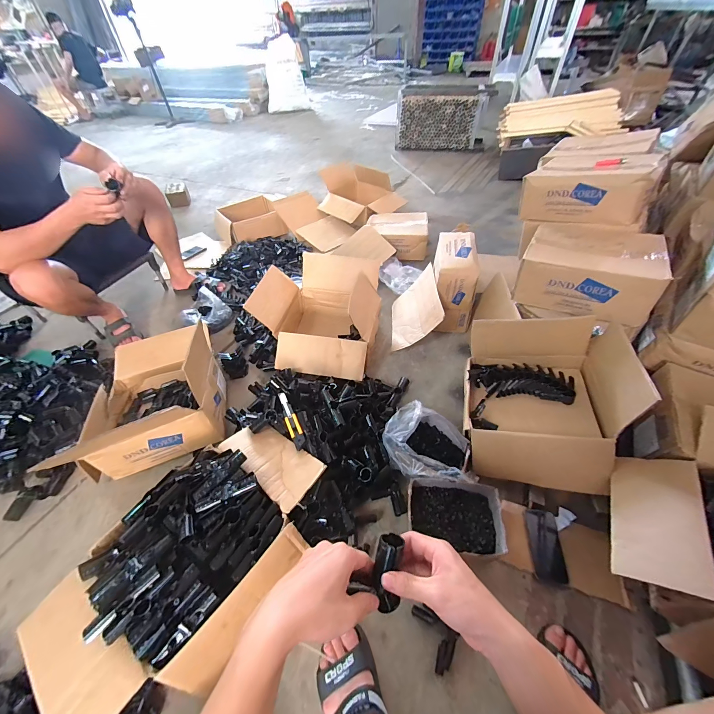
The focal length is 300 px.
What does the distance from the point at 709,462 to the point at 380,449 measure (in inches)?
29.64

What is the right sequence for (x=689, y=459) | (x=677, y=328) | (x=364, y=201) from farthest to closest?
(x=364, y=201) > (x=677, y=328) > (x=689, y=459)

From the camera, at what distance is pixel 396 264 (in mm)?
1533

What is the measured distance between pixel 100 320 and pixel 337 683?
1.47 metres

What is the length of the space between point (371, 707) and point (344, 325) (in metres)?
1.05

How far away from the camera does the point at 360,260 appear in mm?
1180

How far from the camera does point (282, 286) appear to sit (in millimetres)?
1152

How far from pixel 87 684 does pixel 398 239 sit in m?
1.77

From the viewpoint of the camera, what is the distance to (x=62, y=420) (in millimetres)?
923

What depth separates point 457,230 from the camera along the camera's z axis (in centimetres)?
131.4

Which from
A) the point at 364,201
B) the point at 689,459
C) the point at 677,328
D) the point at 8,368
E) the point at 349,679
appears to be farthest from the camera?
the point at 364,201

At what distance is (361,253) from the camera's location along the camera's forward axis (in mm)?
1550

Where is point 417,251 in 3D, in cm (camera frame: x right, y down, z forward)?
(33.3, -57.9, 165.3)

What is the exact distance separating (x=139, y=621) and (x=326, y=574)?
1.571 feet

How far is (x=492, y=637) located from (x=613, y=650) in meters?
0.56

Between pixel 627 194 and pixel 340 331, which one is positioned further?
pixel 340 331

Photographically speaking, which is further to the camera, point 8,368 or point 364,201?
point 364,201

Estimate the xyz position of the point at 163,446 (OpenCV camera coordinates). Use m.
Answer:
(-0.525, 0.243, 0.820)

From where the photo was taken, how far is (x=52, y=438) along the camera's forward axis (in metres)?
0.90

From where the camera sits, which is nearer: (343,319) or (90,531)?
(90,531)

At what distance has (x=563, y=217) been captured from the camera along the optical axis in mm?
1003

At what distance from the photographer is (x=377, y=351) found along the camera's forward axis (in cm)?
116.0

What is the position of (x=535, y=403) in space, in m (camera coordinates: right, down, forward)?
(0.503, 0.132, 0.851)
